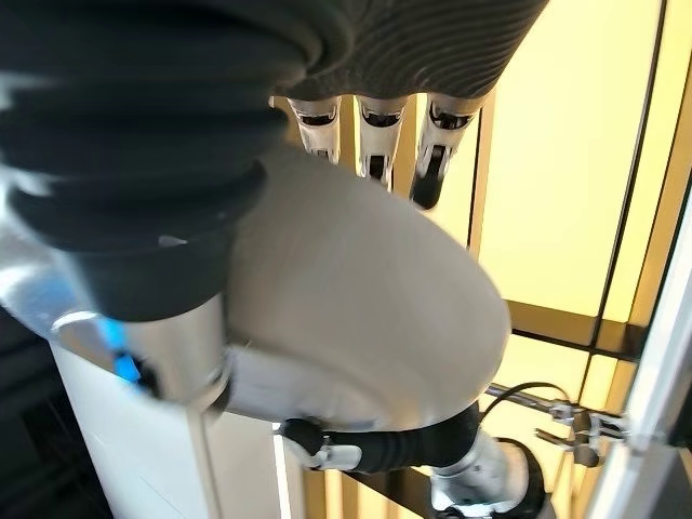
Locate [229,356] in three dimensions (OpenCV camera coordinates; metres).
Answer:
(-0.031, 0.025, 0.108)

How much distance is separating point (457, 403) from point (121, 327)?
0.444 ft

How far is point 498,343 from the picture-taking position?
0.452 ft

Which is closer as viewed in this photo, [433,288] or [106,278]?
[106,278]

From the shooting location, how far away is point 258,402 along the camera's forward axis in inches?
5.87

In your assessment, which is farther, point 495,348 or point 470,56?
point 495,348

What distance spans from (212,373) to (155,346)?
22mm

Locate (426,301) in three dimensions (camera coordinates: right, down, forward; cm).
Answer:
(3.3, 0.9, 11.7)

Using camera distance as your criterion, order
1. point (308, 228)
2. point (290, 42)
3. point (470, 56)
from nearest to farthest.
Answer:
1. point (290, 42)
2. point (470, 56)
3. point (308, 228)

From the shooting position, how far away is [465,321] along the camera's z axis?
12.7 centimetres

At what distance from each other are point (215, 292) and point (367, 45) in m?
0.063

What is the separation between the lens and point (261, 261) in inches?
4.27

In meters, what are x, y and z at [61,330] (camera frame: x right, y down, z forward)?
(-0.083, 0.017, 0.107)

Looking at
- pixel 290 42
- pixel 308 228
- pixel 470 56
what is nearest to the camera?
pixel 290 42

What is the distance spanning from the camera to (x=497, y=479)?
0.772ft

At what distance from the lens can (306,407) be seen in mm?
151

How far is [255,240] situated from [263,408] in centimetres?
8.6

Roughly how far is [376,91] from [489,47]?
0.026 meters

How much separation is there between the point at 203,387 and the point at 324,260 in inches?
2.05

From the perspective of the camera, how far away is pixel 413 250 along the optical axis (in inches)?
4.35

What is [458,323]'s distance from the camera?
126mm

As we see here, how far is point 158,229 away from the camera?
0.205 feet
